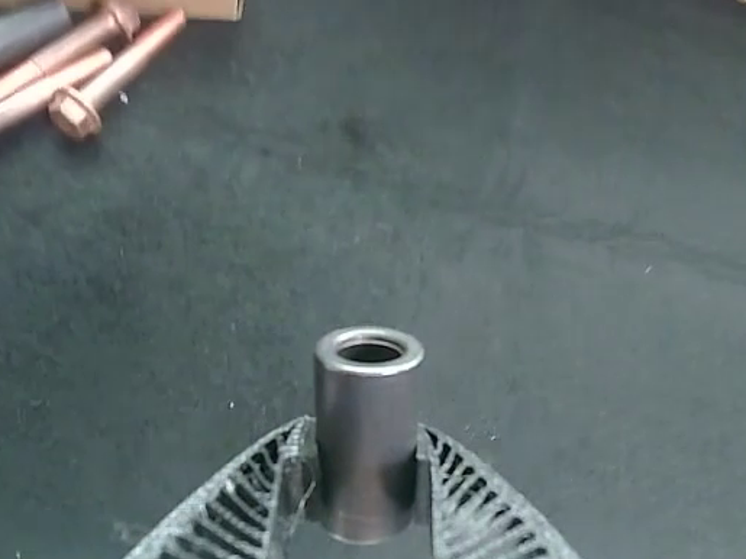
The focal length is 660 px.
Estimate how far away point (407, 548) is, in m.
0.250
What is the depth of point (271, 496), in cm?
11.1
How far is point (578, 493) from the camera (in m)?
0.273
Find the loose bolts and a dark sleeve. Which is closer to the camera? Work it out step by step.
Loose bolts: pixel (60, 65), depth ≈ 26.7 cm
Dark sleeve: pixel (368, 413), depth ≈ 12.0 cm
Depths: 12.0 < 26.7
Closer: dark sleeve
